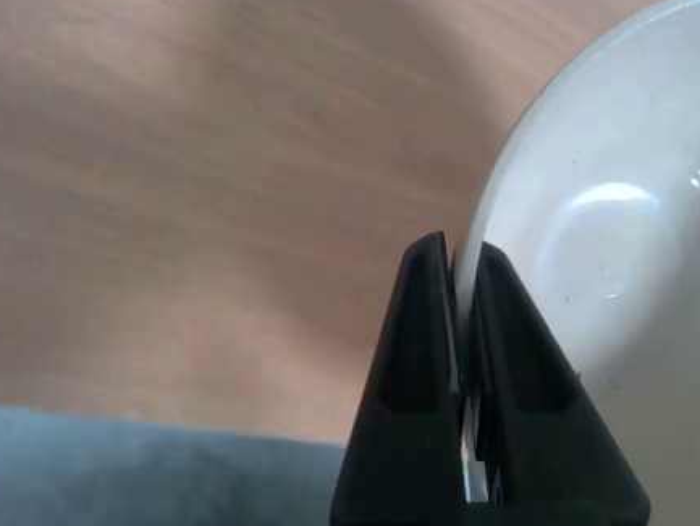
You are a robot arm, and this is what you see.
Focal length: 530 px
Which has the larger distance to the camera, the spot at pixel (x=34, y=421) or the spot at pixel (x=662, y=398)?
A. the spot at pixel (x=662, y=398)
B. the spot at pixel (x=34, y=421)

B.

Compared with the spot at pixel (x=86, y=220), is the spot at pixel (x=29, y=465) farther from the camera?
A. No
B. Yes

B.

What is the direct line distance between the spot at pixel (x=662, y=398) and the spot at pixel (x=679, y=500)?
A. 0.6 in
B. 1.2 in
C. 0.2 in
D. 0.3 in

B.

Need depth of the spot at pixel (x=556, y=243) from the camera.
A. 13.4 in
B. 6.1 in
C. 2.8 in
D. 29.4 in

B.

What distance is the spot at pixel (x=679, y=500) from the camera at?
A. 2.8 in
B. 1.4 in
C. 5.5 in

C.

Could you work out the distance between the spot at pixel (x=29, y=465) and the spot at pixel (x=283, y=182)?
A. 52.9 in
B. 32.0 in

B.

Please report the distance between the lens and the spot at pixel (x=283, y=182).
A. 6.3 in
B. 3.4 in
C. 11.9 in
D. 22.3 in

A.

